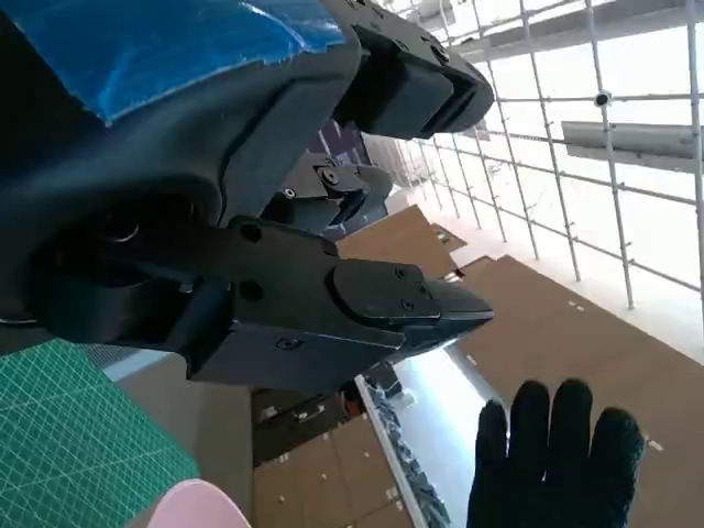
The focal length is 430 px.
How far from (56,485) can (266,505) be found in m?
2.101

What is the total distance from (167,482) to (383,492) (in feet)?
5.765

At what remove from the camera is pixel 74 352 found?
0.407 meters

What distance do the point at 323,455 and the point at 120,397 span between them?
2041mm

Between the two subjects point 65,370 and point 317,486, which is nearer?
point 65,370

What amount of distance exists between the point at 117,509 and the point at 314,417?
2.420 meters

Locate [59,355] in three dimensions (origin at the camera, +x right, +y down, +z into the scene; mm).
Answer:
(-261, 80, 383)

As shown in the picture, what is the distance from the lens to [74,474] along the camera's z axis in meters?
0.333

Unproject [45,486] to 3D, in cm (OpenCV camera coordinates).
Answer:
(-21.5, 15.5, 30.2)

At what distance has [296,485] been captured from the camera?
7.150 feet

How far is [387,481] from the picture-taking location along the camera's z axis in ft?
6.629

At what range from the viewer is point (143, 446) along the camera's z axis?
0.445 meters

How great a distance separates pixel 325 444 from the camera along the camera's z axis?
2.363 meters

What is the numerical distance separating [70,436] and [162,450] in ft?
0.458

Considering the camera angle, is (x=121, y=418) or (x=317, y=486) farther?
(x=317, y=486)

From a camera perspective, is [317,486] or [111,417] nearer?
[111,417]

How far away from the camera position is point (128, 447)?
41.7cm

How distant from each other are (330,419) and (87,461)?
7.785ft

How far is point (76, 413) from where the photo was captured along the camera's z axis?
36.9 cm

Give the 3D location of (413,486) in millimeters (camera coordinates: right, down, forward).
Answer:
(311, 1093, 2132)

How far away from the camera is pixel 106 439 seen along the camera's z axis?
392 mm
